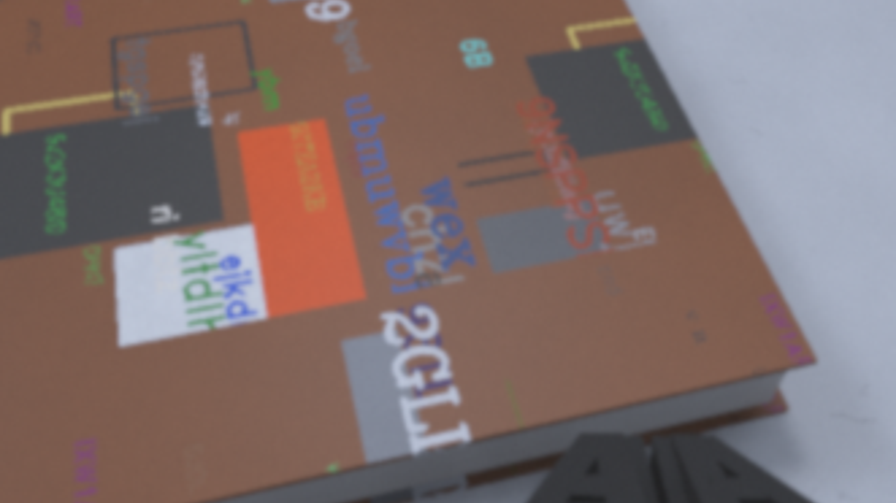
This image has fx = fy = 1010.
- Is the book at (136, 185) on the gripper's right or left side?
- Left for the book at (136, 185).
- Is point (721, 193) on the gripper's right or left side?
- Right for point (721, 193).
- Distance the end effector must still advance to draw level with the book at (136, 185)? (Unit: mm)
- Approx. 34 millimeters.
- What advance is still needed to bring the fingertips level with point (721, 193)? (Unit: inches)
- 1.5 inches from the fingertips.
